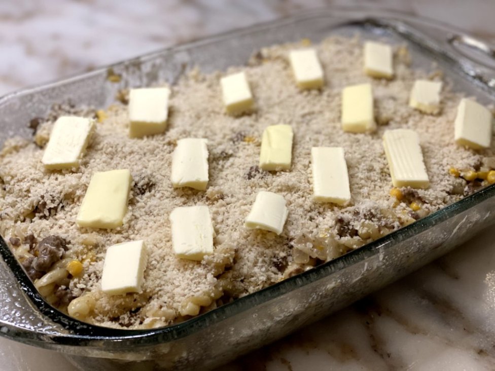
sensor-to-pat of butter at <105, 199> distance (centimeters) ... 35
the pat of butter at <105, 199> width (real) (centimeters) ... 2
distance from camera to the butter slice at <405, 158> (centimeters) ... 38
